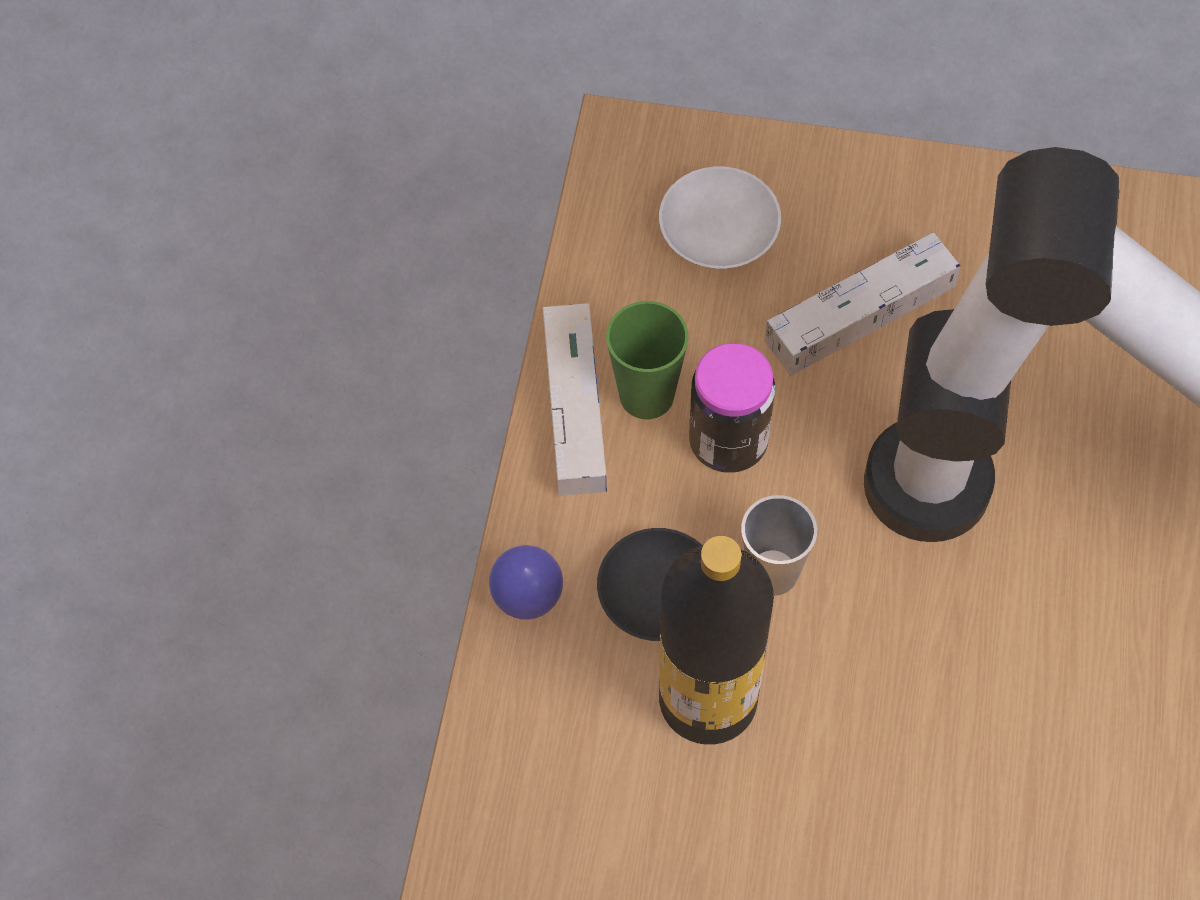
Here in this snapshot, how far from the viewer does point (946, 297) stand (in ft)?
6.333

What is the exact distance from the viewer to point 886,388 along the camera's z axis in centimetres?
188.5

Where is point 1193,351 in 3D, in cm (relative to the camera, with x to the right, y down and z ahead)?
(44.3, -7.3, 146.4)

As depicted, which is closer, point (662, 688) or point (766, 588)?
point (766, 588)

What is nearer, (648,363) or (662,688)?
(662,688)

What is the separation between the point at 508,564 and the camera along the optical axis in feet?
5.704

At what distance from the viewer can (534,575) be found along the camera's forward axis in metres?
1.732

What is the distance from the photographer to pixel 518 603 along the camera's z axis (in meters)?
1.735

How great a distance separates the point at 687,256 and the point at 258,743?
1.016 metres

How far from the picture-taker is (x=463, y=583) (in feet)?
8.785

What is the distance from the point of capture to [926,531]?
1.787m

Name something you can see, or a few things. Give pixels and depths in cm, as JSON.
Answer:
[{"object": "jar", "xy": [731, 407], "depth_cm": 173.7}]

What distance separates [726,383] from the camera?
68.81 inches

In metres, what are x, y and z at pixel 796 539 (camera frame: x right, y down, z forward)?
(0.177, 0.081, 1.769)

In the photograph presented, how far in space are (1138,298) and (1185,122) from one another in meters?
1.690

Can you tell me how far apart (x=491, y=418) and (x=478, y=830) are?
1162mm

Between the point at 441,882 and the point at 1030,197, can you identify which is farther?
the point at 441,882

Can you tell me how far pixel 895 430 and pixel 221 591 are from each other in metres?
1.183
